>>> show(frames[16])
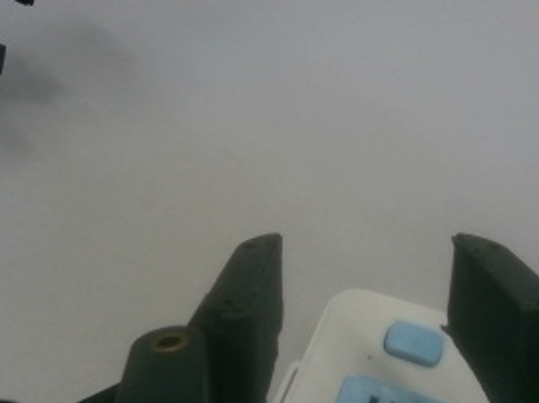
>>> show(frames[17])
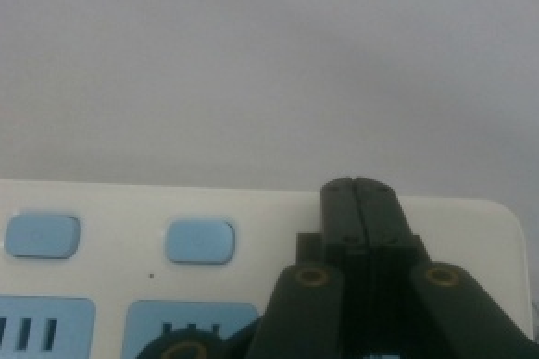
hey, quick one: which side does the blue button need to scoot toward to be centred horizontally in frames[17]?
Right
